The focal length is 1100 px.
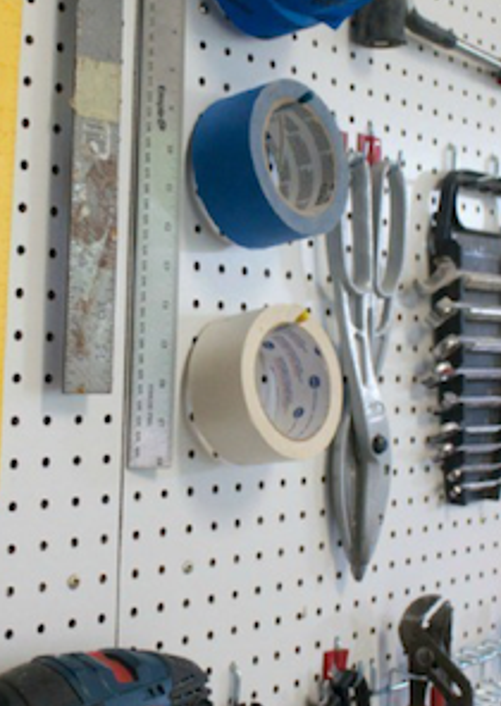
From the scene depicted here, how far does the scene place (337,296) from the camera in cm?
120

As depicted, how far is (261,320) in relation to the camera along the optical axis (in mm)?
1008

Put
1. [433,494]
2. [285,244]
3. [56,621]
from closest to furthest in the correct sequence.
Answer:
[56,621]
[285,244]
[433,494]

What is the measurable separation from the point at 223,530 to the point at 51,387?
0.26 meters

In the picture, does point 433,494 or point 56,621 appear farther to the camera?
point 433,494

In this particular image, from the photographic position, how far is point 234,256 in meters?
1.09

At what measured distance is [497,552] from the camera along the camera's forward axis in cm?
151

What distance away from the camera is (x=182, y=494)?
1.05 m

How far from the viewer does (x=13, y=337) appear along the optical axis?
88cm

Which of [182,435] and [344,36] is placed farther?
[344,36]

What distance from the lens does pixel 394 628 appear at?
1.32m

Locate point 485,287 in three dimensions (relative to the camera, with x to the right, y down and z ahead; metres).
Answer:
(0.29, -0.08, 1.38)

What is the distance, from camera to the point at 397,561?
1.32m

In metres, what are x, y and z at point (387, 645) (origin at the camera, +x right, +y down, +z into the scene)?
(0.15, 0.33, 1.31)

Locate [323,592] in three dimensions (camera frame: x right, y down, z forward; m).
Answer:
(0.07, 0.25, 1.21)

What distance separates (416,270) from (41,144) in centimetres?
58

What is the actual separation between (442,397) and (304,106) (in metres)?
0.45

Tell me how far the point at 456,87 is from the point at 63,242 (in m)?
0.70

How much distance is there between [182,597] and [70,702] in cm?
24

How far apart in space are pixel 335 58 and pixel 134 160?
35 centimetres

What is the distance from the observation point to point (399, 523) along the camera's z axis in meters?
1.32

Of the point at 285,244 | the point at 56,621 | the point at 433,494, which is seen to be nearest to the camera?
the point at 56,621
